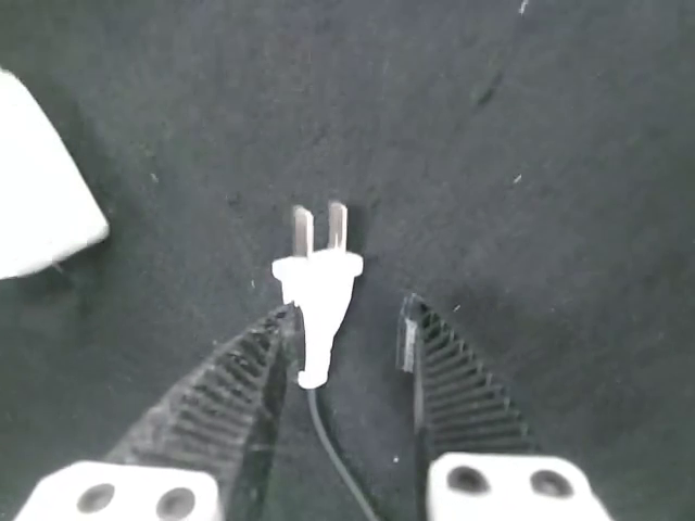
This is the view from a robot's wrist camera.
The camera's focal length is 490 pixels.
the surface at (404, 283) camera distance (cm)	15
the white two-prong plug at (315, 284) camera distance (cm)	13
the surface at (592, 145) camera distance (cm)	14
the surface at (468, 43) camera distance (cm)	13
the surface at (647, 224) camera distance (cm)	14
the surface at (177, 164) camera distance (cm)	14
